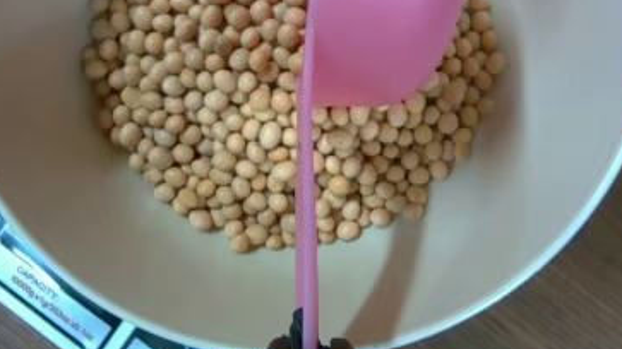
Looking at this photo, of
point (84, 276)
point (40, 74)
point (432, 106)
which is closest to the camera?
point (84, 276)

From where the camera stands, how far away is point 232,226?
0.572ft

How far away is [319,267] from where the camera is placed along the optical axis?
16.8cm

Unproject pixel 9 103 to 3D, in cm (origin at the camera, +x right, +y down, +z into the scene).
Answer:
(-7.7, -1.8, 14.1)

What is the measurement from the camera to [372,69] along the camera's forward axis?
12.1 centimetres

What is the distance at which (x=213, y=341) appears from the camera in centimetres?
12.4

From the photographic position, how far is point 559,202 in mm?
129

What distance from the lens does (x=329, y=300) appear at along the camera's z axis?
149 mm

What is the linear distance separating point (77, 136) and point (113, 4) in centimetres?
4.3

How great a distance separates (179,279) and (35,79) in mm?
68

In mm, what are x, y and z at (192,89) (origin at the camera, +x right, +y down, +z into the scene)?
(-36, -26, 168)

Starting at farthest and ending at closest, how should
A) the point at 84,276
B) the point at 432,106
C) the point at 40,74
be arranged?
1. the point at 432,106
2. the point at 40,74
3. the point at 84,276

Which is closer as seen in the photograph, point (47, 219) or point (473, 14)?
point (47, 219)

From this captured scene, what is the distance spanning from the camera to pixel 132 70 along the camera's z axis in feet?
0.55

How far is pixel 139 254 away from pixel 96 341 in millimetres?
84

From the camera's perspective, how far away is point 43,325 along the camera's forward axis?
213 millimetres

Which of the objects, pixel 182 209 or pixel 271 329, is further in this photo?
pixel 182 209

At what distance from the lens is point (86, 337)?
21.1cm

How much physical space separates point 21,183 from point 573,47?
0.14 meters

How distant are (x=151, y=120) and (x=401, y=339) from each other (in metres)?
0.10

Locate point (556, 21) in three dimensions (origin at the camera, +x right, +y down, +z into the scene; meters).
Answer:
(0.069, -0.043, 0.155)

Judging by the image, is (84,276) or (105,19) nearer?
(84,276)

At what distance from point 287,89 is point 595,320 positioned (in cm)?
15.6
